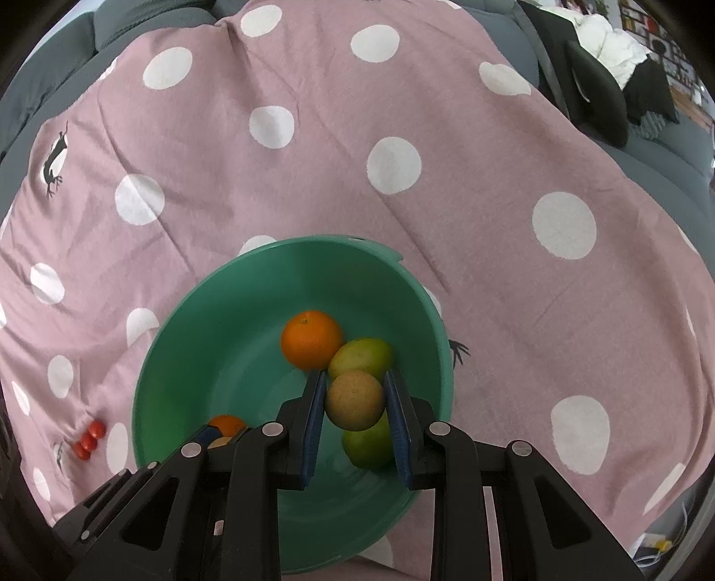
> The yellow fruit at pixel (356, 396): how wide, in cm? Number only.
2.4
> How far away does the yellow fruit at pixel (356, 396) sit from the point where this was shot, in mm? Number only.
102
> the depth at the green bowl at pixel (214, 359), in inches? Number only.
8.2
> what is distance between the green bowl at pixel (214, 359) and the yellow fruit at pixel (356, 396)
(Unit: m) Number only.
0.161
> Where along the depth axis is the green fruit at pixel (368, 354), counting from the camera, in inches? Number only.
6.7
